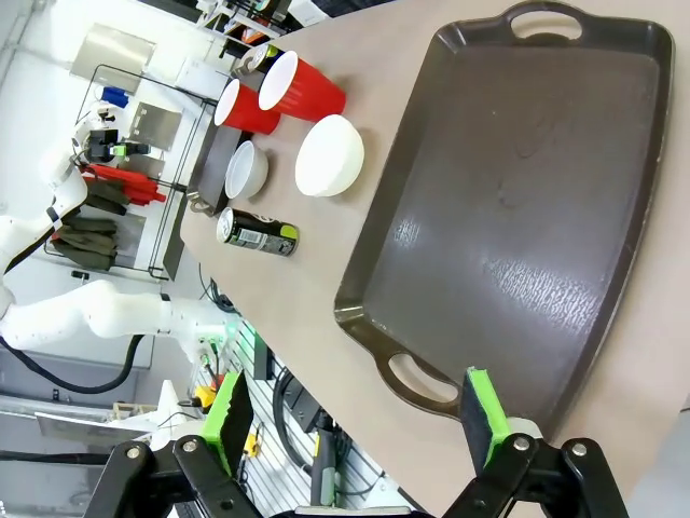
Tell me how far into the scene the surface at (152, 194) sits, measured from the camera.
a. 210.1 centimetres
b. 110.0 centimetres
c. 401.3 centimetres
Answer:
c. 401.3 centimetres
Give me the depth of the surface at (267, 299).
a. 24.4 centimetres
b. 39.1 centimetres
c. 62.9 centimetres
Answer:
c. 62.9 centimetres
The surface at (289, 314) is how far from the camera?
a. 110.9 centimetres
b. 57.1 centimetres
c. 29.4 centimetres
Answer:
b. 57.1 centimetres
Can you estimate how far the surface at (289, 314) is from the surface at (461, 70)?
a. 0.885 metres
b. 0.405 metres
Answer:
b. 0.405 metres
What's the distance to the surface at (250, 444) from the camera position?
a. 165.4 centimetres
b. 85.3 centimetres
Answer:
b. 85.3 centimetres
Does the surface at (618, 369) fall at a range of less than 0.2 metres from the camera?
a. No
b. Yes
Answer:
a. No
